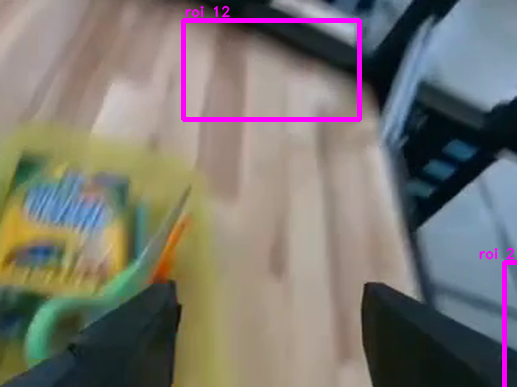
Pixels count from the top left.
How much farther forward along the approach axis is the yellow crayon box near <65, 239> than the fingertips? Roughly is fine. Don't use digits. eighteen centimetres
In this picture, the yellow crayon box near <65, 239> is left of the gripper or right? left
